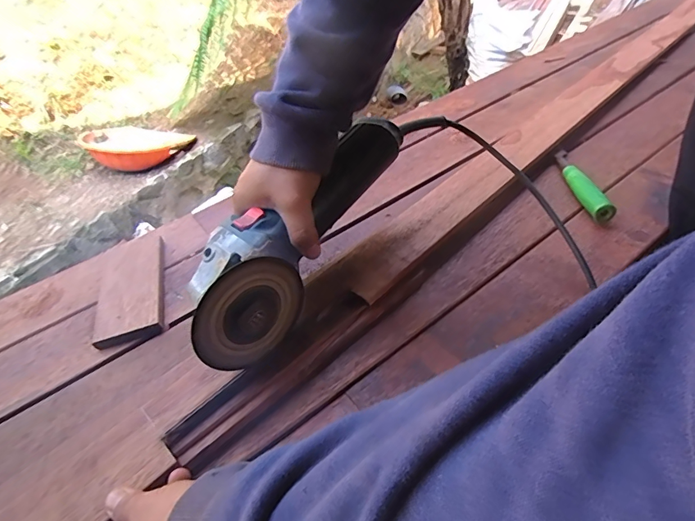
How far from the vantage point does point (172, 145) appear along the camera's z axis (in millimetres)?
2146

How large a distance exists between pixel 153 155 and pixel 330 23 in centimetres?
198.2

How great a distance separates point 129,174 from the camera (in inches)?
82.55

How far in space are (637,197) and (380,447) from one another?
0.530m

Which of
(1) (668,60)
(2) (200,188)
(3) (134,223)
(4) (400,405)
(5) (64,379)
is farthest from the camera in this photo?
(2) (200,188)

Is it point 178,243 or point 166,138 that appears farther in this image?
point 166,138

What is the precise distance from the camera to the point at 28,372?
0.468 metres

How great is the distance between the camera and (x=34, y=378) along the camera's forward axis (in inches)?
18.17

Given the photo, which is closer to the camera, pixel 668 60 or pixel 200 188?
pixel 668 60

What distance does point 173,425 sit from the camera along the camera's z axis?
36.4cm

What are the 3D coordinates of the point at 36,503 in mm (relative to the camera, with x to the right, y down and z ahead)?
(-224, 178, 338)

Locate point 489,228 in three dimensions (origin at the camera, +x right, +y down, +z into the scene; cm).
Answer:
(17.8, -4.0, 52.0)

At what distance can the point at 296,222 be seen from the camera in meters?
0.380

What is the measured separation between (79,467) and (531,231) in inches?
19.39

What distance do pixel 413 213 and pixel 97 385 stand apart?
0.373 metres

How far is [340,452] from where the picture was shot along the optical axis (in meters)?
0.193

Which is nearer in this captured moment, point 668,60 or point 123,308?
point 123,308

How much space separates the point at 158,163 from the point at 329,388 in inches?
79.88

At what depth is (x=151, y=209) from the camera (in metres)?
2.059

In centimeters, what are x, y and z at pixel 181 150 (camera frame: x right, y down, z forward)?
(-76.8, -51.7, 211.3)

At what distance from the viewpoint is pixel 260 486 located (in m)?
0.211

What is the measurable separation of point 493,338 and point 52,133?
2.569 metres

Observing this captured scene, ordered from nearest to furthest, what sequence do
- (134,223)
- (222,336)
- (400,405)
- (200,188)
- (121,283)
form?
(400,405), (222,336), (121,283), (134,223), (200,188)
